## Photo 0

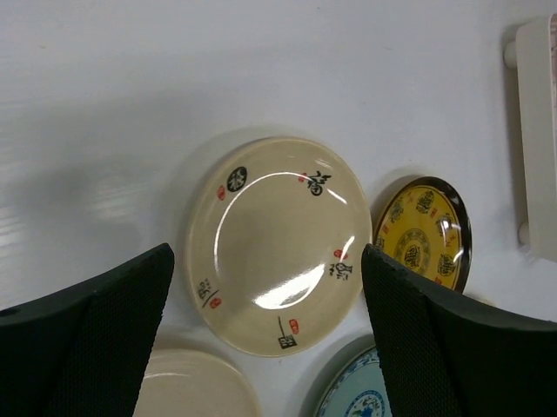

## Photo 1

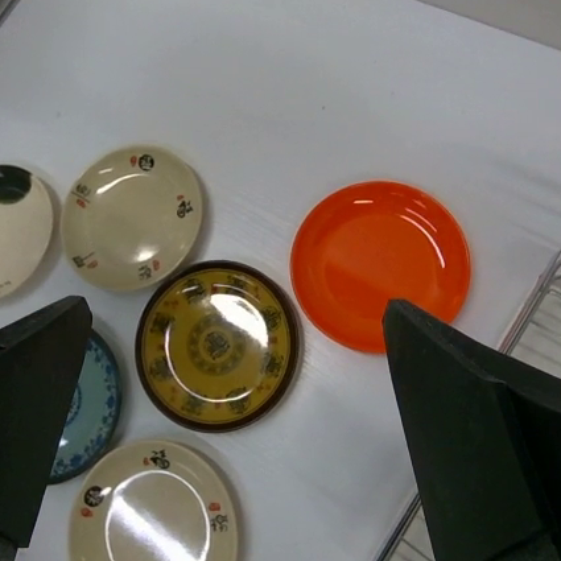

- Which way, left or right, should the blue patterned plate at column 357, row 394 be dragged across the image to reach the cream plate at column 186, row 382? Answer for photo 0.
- left
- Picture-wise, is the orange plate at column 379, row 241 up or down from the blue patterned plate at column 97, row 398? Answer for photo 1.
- up
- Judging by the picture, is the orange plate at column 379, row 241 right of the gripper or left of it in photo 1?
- right
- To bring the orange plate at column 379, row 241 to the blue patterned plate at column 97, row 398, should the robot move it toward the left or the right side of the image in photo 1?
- left
